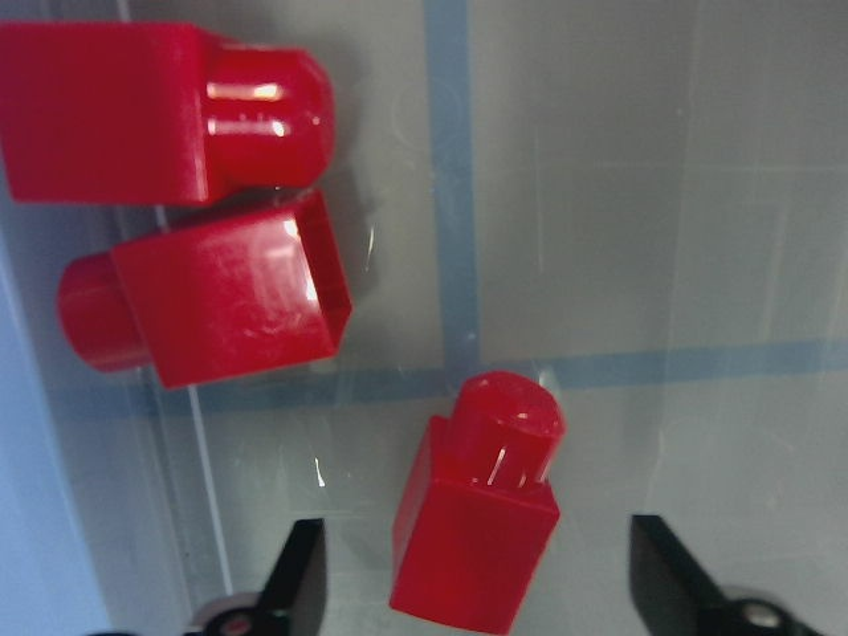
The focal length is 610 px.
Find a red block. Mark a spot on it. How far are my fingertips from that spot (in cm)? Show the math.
Where the fingertips would meet: at (475, 540), depth ≈ 16.0 cm
Red block: at (233, 294), depth ≈ 12.0 cm
Forward = object depth - fingertip depth = 12.0 - 16.0 = -4.0 cm
Right of the fingertips ≈ -5.0 cm
Down from the fingertips ≈ -6.2 cm
Straight-line distance = √(forward² + right² + down²) = √((-4.0)² + (-5.0)² + (-6.2)²) = 8.9 cm
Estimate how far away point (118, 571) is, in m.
0.171
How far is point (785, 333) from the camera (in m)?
0.169
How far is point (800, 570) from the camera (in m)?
0.196
